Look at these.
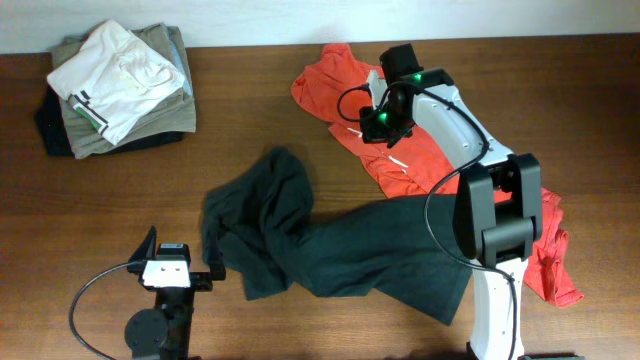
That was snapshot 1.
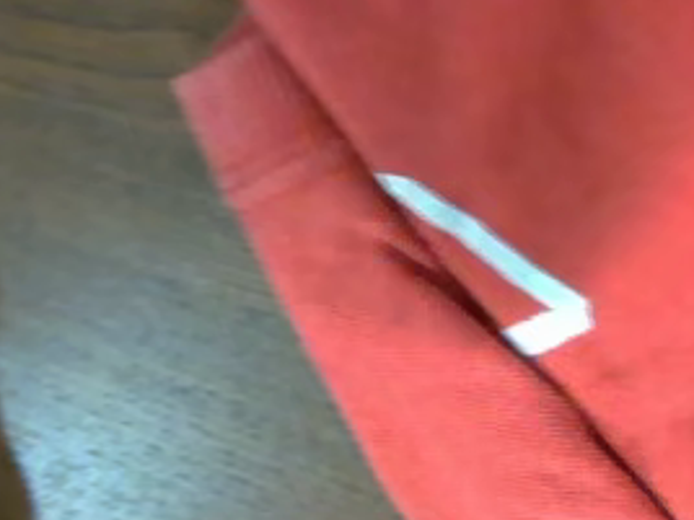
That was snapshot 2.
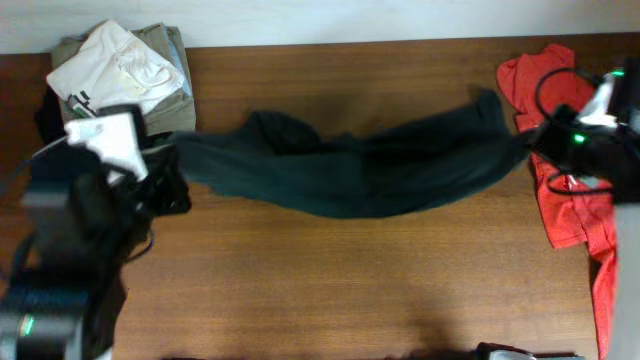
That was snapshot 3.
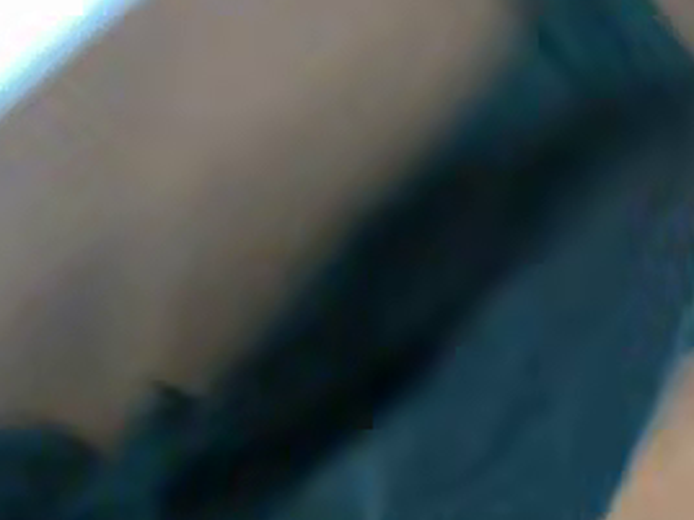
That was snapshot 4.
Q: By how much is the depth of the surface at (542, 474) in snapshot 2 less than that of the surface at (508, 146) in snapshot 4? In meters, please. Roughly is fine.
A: 0.30
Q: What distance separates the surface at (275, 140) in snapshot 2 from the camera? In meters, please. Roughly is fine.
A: 0.16
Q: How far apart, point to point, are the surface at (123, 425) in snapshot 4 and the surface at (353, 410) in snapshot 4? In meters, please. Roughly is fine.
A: 0.18
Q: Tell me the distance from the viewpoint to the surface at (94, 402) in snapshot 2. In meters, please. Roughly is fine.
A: 0.18
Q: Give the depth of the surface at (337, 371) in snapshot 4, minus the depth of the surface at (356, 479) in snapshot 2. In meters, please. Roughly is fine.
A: 0.29
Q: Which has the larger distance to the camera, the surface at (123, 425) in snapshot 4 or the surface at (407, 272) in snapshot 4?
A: surface at (123, 425) in snapshot 4
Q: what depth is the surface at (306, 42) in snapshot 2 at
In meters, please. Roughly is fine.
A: 0.15
